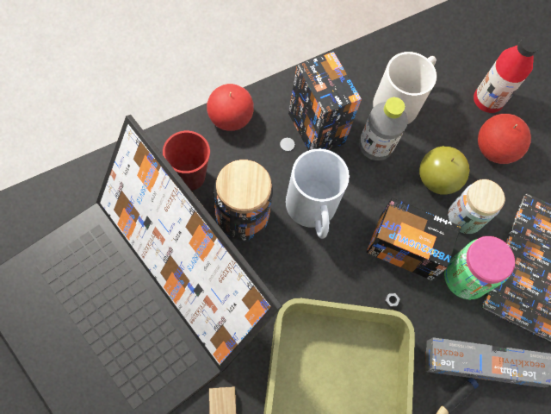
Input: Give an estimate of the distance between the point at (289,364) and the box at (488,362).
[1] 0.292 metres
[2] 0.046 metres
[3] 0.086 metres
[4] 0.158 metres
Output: 1
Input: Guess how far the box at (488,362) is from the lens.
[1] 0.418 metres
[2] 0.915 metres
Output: 2
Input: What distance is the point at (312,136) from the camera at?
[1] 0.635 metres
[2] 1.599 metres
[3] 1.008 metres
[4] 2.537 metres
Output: 3
